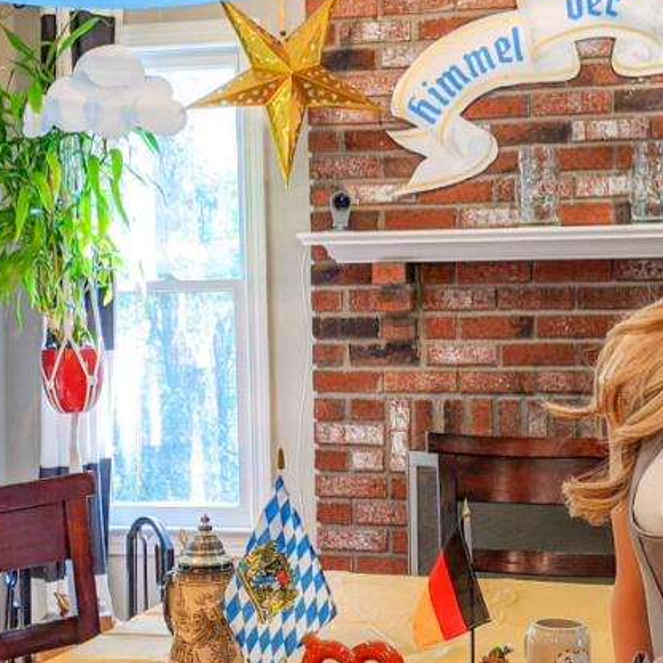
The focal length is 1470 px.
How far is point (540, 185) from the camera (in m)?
4.160
